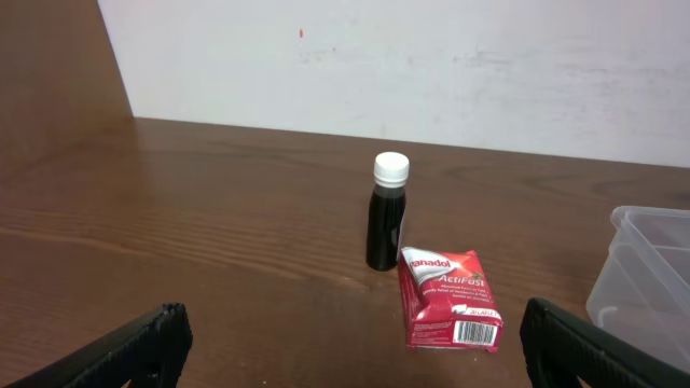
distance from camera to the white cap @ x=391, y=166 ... 297 mm.
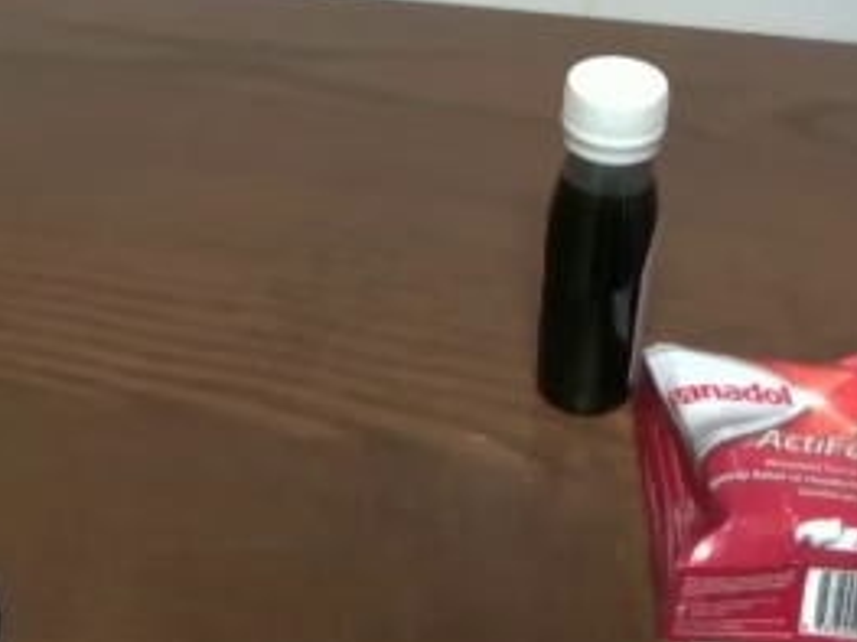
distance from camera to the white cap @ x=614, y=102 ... 297 mm.
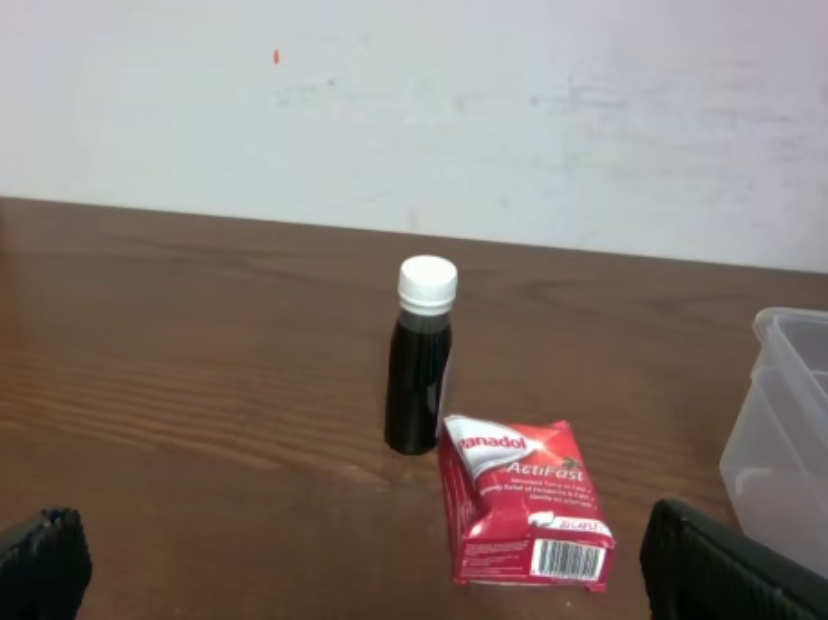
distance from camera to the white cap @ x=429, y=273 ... 300 mm.
